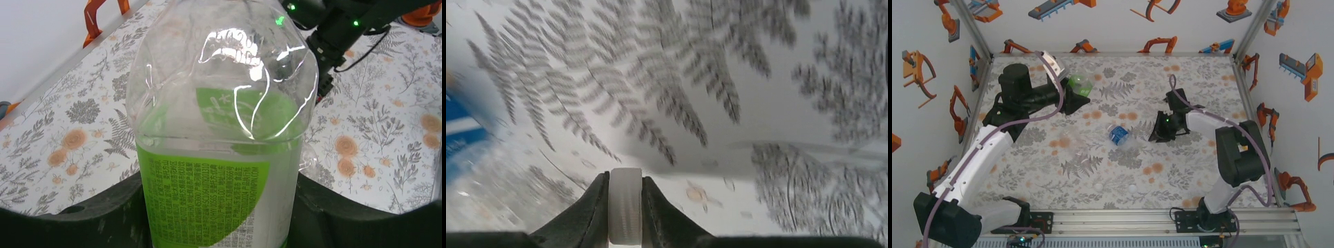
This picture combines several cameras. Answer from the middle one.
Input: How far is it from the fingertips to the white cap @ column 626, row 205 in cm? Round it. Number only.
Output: 2
